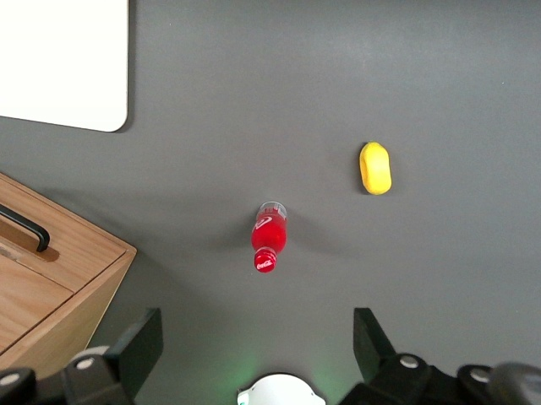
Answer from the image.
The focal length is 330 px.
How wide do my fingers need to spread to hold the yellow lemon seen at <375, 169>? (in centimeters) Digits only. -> 4.8
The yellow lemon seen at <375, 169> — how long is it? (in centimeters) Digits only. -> 8.8
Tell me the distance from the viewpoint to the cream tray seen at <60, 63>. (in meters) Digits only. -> 0.519
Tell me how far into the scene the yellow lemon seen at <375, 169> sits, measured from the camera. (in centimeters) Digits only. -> 50.5
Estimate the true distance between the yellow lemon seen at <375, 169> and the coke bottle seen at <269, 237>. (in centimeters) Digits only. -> 20.1
